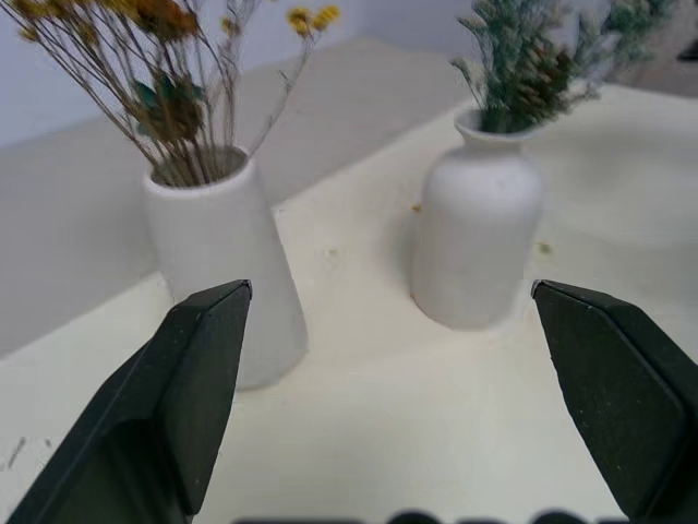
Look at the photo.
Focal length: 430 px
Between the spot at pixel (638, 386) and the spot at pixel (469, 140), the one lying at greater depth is the spot at pixel (469, 140).
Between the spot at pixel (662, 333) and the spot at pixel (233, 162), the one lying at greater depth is the spot at pixel (233, 162).
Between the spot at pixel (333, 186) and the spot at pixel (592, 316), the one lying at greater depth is the spot at pixel (333, 186).
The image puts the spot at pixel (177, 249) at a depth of 22.4 cm.
